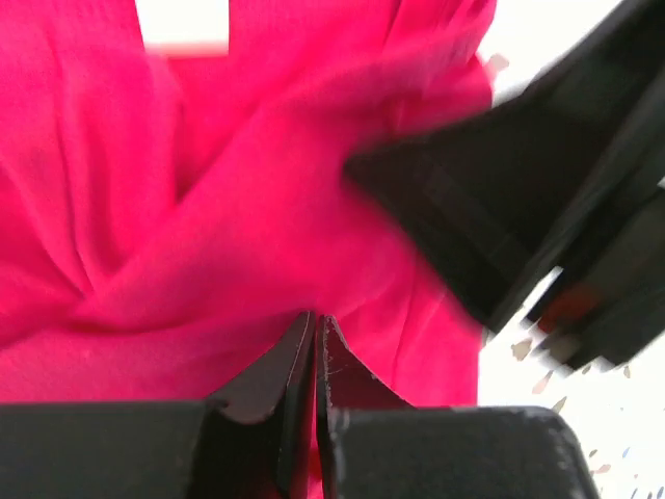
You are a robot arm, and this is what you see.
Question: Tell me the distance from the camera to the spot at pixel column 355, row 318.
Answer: 16.8 centimeters

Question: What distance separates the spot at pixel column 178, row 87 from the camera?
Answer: 11.7 centimeters

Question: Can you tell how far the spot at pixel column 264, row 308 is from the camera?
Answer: 14.4 centimeters

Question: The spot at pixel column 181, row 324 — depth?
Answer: 12.9 centimeters

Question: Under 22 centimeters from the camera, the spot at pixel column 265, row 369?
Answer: Yes

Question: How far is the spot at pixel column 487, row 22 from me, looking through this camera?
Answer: 15.5 centimeters

